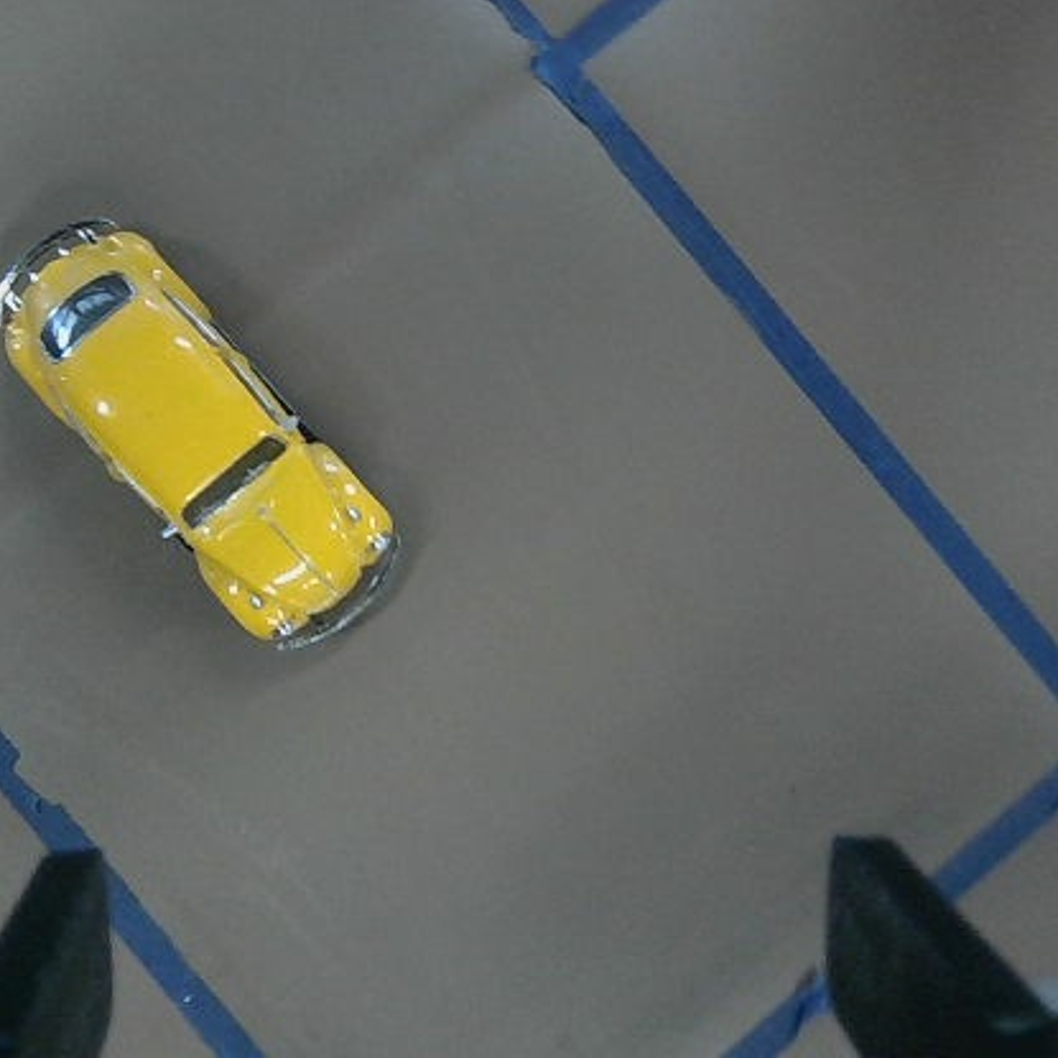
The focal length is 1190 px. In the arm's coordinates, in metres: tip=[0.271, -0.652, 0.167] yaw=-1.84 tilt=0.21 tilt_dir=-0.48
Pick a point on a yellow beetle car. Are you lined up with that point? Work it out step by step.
Yellow beetle car: pixel (115, 342)
Spot straight below the gripper: (392, 712)
Gap right in the picture ≈ -0.068 m
Gap up in the picture ≈ 0.095 m
Picture right, in the arm's axes = (cos(yaw), sin(yaw)) = (cos(-1.84), sin(-1.84)) = (-0.266, -0.964)
Picture up, in the arm's axes = (-sin(yaw), cos(yaw)) = (0.964, -0.266)
Move = gap right * picture right + gap up * picture up = -0.068 * (-0.266, -0.964) + 0.095 * (0.964, -0.266) = (0.110, 0.040) m
New position = tip + move = (0.271, -0.652) + (0.110, 0.040) = (0.381, -0.612) m
Length of the move = sqrt(0.110^2 + 0.040^2) = 0.117 m
Lined up (within 0.02 m)? 0.117 >= 0.02, so no
